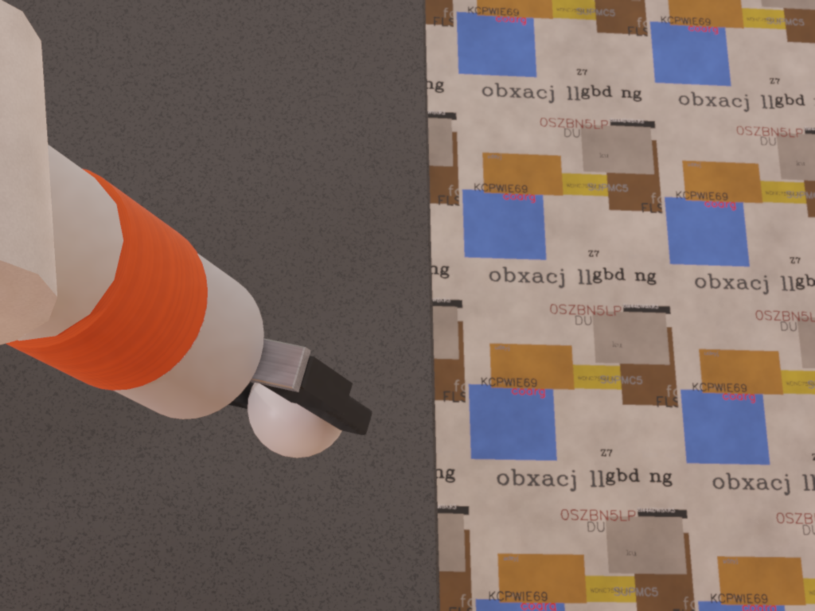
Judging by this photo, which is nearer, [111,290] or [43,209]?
[43,209]

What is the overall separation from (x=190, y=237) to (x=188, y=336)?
37.4cm

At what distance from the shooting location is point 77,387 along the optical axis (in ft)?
2.970

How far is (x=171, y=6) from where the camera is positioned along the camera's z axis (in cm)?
100.1

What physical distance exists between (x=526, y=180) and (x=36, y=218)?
133.9cm

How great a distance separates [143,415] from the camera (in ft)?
2.965

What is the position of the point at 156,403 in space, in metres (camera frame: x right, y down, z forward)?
(-0.090, 0.035, 0.613)

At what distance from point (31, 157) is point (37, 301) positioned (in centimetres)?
4.0

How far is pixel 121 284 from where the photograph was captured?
534 millimetres

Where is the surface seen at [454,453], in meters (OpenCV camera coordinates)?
(0.045, 0.143, 1.654)

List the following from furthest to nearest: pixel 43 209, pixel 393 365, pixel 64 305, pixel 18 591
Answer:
pixel 393 365
pixel 18 591
pixel 64 305
pixel 43 209

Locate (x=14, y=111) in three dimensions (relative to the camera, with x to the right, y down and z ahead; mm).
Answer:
(-108, -53, 468)

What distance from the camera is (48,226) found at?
1.558ft

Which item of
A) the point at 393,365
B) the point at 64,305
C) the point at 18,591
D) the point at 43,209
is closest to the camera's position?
the point at 43,209

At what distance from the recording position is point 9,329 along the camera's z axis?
0.488 meters

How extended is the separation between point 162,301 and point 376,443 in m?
0.368

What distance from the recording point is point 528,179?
1.779m

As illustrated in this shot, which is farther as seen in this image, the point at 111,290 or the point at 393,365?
the point at 393,365

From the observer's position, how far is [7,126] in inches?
18.26

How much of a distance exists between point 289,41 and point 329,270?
14.7cm

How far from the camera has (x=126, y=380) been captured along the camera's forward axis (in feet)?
1.894

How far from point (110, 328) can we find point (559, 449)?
1.161 m
